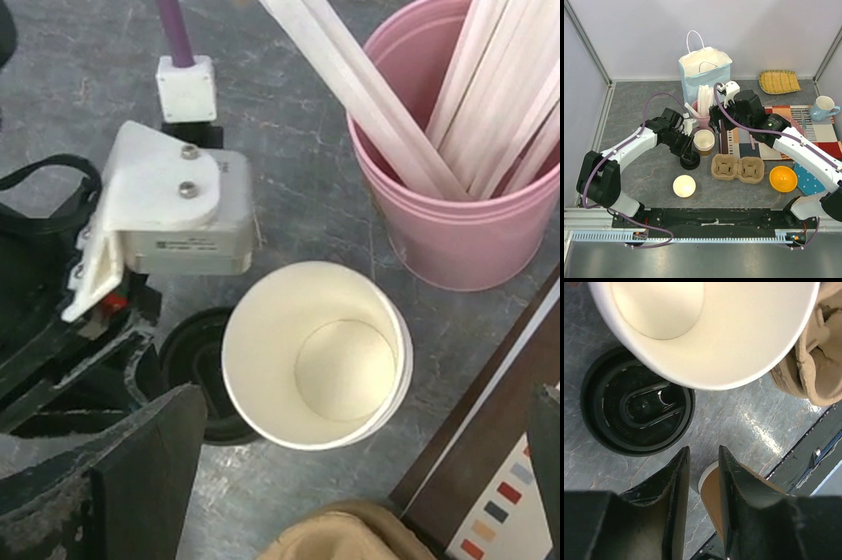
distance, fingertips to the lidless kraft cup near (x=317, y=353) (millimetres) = 229
